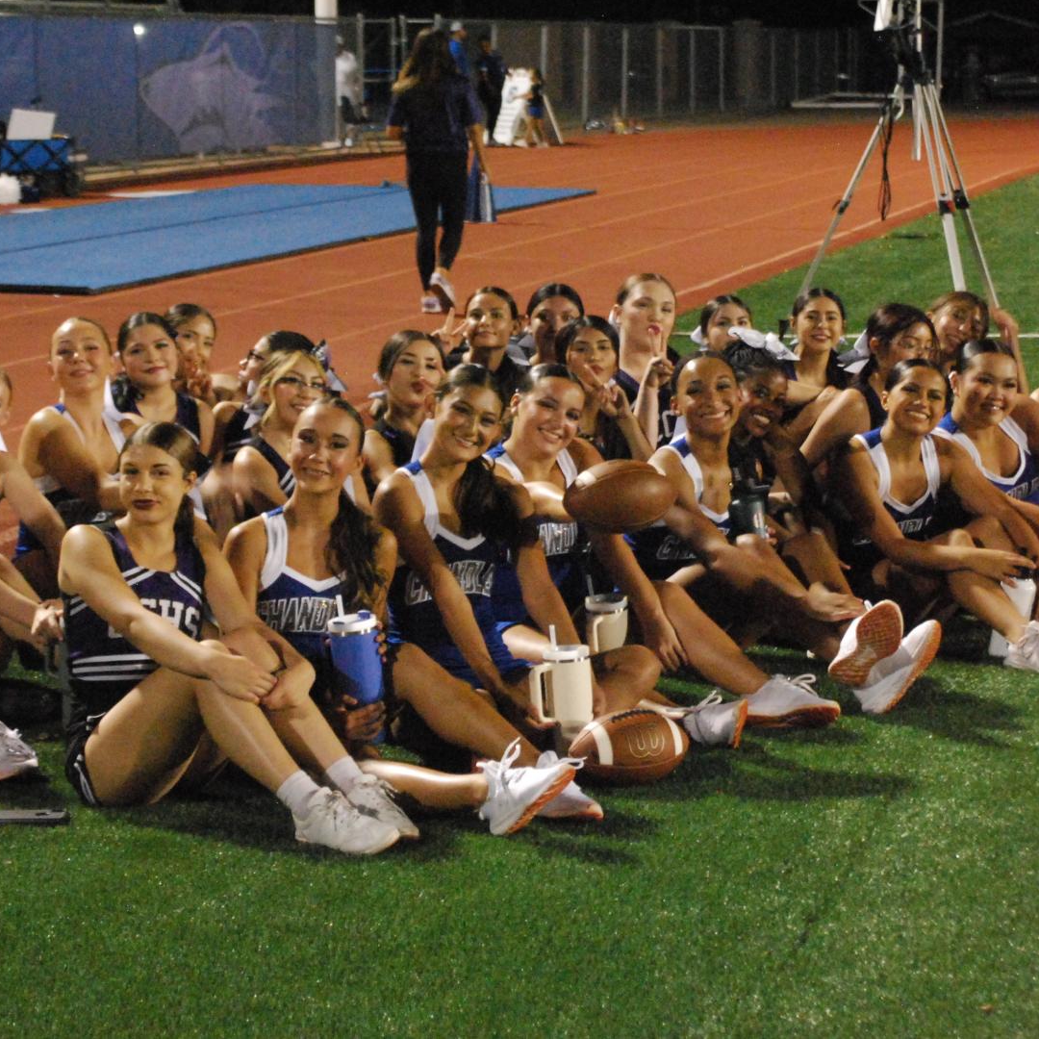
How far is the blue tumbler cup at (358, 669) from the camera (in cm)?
472.7
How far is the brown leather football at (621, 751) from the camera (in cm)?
480.1
